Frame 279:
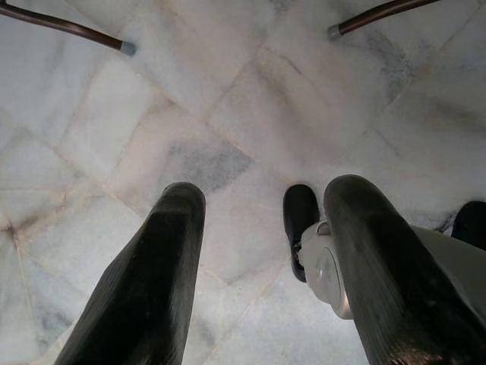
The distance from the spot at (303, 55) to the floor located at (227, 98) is 7.1 inches.
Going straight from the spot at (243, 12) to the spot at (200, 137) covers 10.9 inches.
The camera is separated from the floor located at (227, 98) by 25.8 inches.
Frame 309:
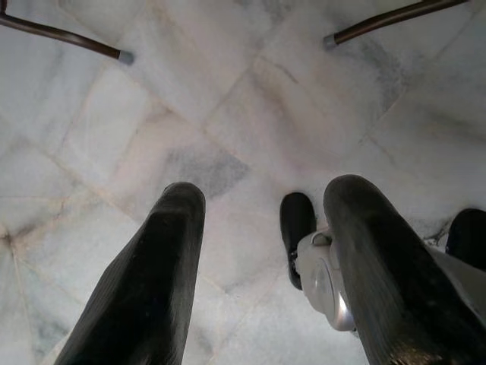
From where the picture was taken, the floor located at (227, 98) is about 26.0 inches away.
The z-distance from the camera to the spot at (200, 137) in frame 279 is 26.1 inches.
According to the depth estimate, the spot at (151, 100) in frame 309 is 26.7 inches from the camera.
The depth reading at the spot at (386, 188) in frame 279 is 24.6 inches.
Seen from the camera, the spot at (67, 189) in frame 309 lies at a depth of 27.7 inches.
